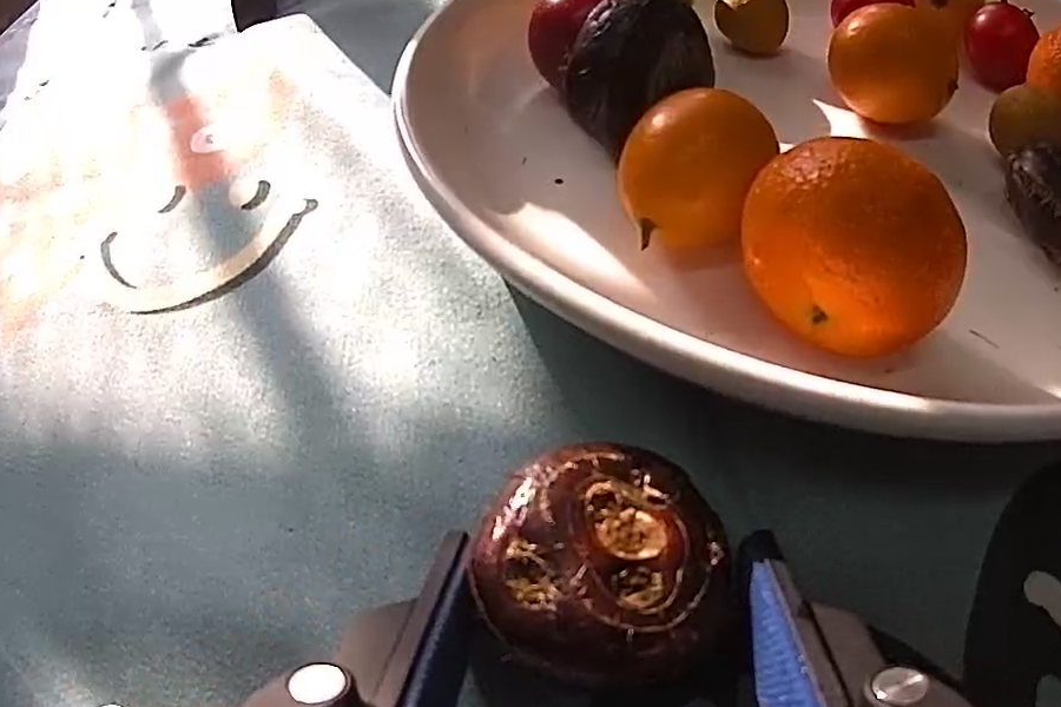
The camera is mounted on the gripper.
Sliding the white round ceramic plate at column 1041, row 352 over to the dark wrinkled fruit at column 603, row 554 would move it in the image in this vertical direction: down.
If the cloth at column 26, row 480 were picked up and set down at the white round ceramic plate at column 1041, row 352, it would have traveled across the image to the right.
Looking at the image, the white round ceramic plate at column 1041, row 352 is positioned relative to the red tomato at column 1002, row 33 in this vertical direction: down.
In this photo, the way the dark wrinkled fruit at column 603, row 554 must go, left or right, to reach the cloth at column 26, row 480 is left.
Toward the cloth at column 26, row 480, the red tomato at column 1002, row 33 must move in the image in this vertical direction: down.
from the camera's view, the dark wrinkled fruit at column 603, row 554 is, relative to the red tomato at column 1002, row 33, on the left.
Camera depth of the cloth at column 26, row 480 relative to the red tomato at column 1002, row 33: closer.
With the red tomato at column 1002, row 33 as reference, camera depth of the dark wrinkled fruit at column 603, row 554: closer.
